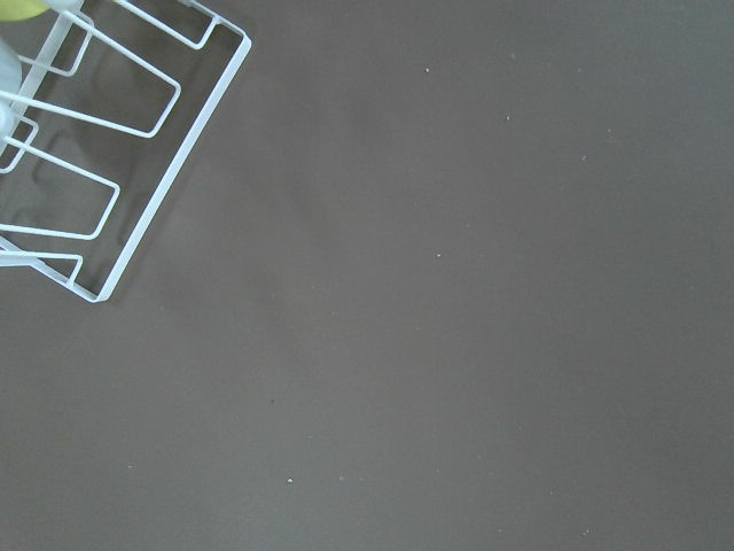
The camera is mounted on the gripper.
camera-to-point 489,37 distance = 37.2 centimetres
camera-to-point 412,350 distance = 38.5 centimetres
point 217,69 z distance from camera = 38.5 centimetres
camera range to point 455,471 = 38.7 centimetres
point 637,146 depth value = 36.9 centimetres
